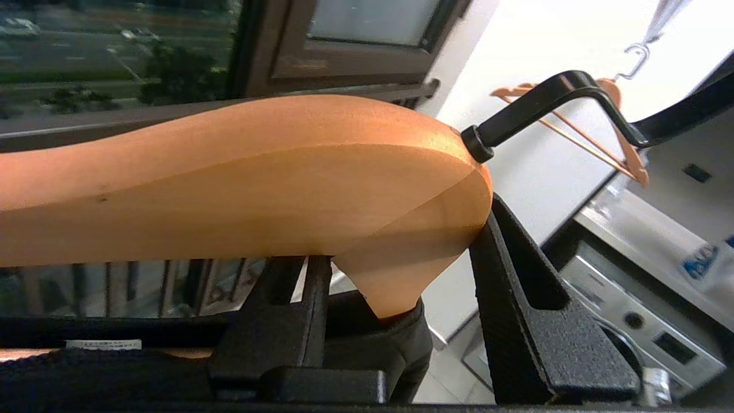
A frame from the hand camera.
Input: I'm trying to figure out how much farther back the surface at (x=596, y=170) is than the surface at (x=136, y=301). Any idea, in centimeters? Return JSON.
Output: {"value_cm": 29}
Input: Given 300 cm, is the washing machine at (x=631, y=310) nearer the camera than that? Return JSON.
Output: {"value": true}
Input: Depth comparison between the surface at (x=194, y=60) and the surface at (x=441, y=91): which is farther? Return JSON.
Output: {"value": "surface at (x=441, y=91)"}
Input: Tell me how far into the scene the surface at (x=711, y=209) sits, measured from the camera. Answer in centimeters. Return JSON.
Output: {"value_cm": 155}
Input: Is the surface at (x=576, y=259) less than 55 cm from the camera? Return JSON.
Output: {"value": false}
